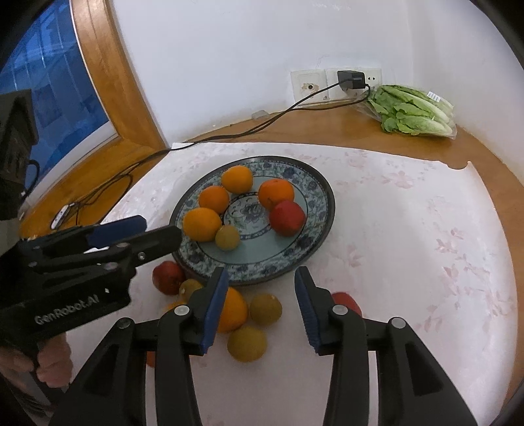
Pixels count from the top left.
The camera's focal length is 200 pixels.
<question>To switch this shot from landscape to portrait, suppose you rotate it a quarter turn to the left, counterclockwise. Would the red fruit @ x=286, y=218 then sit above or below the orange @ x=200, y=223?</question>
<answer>Above</answer>
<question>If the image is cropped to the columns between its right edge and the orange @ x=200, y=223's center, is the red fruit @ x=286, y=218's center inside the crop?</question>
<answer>Yes</answer>
